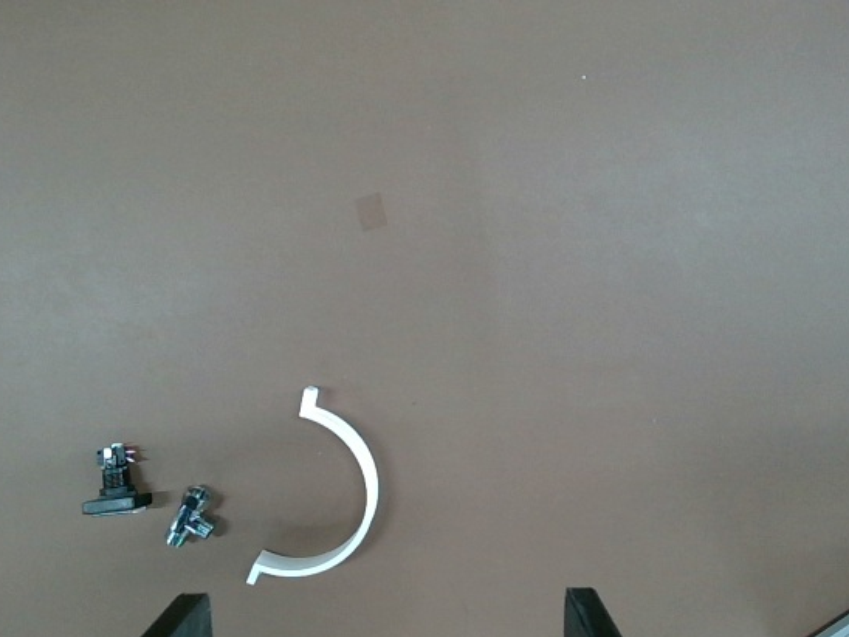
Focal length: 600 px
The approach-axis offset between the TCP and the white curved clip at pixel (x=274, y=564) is thirty-eight centimetres.
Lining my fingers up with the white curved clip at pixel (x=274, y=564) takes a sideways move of thirteen centimetres to the left.
